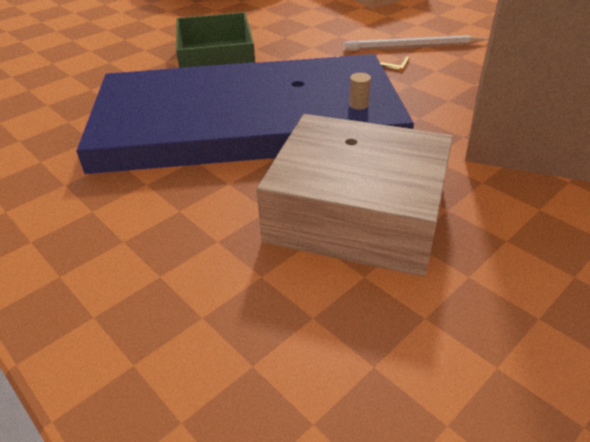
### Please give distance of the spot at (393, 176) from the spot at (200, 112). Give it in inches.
5.4 in.

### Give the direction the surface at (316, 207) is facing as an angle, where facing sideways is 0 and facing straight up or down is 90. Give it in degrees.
0°.

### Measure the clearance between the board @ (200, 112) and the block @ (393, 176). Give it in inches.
0.3 in.

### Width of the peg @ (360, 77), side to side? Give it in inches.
0.5 in.

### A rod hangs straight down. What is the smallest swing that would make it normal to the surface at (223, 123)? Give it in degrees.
0°.

